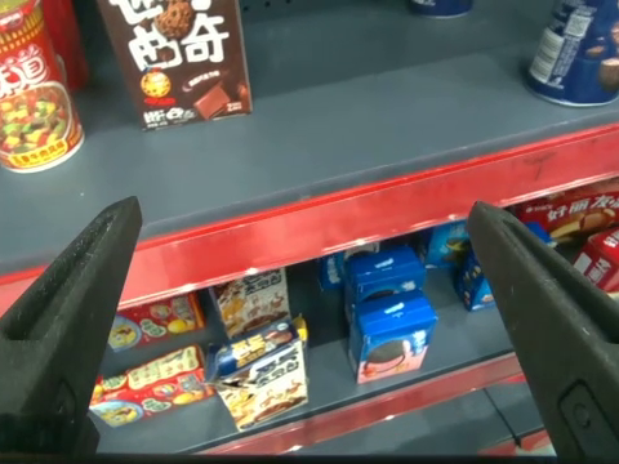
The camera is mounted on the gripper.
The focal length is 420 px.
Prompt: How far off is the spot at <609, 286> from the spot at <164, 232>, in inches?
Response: 26.7 in

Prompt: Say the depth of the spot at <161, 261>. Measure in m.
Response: 0.257 m

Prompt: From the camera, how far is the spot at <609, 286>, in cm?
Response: 67.0 cm

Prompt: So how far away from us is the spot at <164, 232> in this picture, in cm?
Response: 26.1 cm

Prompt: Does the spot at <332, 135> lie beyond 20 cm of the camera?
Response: yes

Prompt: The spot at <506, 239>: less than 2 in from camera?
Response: no

